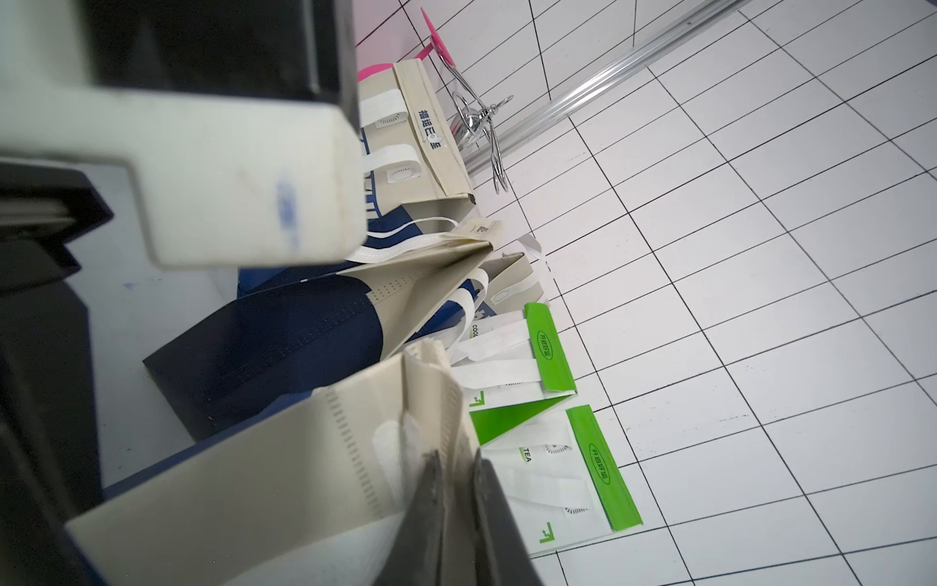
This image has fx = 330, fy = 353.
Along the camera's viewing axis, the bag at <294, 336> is 0.226 m out.
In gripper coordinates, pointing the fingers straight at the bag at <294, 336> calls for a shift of 0.113 m to the left and 0.038 m down.
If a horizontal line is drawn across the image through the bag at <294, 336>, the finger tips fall below it.
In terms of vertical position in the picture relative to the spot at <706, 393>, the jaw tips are further down.
